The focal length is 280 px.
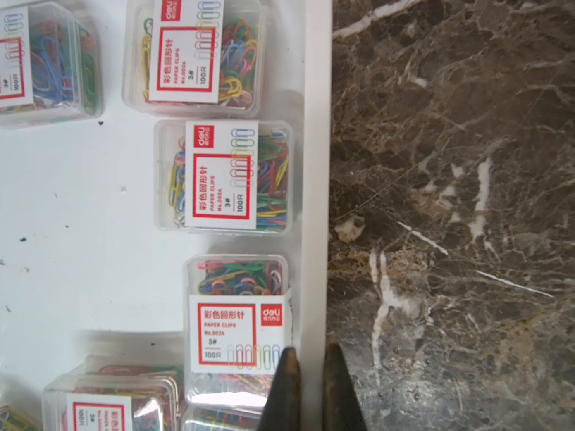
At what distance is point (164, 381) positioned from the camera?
0.155m

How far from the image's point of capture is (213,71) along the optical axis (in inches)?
5.16

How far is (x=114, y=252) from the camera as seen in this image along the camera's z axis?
16.7cm

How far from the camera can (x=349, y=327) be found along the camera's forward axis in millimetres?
156

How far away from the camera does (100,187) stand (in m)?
0.167

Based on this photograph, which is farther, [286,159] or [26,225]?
[26,225]

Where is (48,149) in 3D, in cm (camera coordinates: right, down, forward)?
(-13.6, -3.6, 17.1)

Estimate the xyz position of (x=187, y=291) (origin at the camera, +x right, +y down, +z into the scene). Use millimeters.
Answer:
(-47, 34, 138)

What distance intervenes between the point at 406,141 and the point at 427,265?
6.3 cm

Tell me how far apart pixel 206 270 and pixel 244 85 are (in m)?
0.085

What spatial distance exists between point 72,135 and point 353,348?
195mm

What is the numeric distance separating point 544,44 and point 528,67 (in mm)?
13

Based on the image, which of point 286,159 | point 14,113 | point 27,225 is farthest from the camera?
point 27,225

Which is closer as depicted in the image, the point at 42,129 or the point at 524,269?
the point at 524,269

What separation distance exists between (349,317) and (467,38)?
15.3 cm

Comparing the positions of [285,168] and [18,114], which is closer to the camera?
[285,168]

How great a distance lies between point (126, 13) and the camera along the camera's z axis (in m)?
0.155

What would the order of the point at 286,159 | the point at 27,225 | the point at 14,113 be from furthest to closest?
the point at 27,225 > the point at 14,113 > the point at 286,159

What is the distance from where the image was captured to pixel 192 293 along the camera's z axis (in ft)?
0.454

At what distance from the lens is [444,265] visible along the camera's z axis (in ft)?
0.471

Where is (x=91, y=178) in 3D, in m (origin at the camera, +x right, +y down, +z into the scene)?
(-0.110, -0.020, 0.167)

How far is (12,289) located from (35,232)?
3.7 centimetres

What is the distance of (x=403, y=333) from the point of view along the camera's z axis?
150 mm
